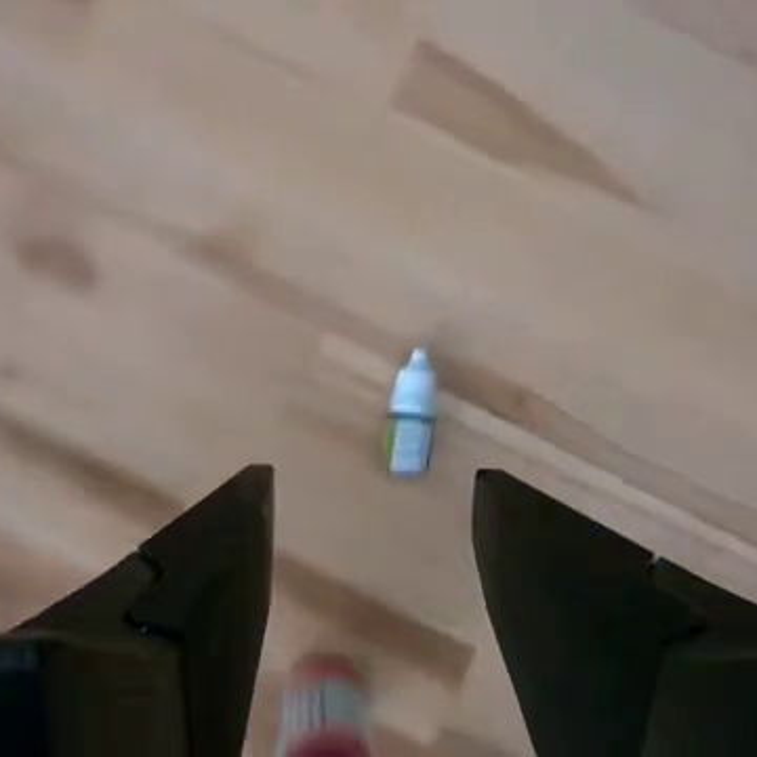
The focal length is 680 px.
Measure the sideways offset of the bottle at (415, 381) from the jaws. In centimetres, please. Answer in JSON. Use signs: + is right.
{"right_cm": 2.4}

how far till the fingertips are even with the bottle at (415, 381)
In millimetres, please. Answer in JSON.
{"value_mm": 154}

